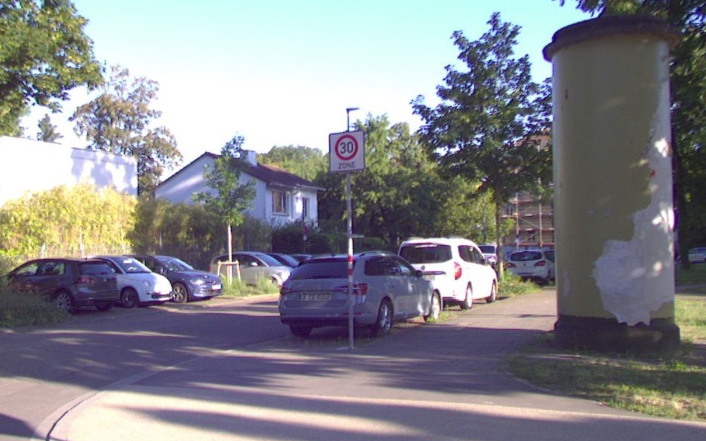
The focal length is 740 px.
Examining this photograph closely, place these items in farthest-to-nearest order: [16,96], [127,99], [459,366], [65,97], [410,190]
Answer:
[410,190]
[127,99]
[65,97]
[16,96]
[459,366]

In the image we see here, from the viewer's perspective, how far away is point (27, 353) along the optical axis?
1107 cm

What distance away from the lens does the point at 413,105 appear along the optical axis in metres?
24.8

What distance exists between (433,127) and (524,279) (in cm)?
589

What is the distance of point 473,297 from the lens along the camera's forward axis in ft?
63.4

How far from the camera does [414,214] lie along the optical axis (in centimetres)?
6062

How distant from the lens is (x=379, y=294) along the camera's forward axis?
42.1ft

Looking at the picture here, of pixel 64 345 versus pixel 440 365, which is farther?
pixel 64 345

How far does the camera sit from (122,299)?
20438 mm

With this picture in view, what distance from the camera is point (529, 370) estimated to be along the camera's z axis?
8.36 meters

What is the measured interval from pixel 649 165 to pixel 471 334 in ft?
13.1

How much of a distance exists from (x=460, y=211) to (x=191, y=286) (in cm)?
5126

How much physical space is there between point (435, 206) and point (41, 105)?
165ft

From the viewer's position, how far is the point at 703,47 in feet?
46.5

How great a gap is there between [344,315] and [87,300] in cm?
875

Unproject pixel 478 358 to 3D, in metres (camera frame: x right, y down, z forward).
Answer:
(1.55, 1.70, 9.80)

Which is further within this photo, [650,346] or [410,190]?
[410,190]

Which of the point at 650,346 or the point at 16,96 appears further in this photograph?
the point at 16,96

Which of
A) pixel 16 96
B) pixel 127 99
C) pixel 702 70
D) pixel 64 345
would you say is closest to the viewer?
pixel 64 345

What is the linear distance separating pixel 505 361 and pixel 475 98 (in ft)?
50.4

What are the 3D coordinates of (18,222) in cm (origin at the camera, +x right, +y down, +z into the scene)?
(-1120, 5, 2345)

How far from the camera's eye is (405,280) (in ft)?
46.5

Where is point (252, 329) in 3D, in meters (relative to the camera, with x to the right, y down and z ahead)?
(-2.10, 2.21, 15.29)
